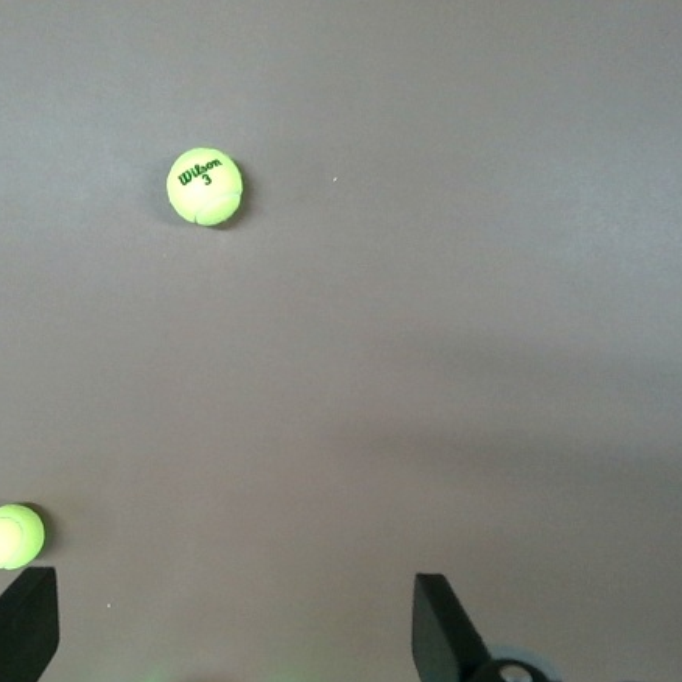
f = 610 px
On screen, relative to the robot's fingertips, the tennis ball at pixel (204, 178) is higher.
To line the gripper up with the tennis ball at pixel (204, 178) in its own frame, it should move 2.0 in to the left and 8.1 in up.
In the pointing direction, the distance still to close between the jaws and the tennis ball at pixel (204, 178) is 15.2 in.
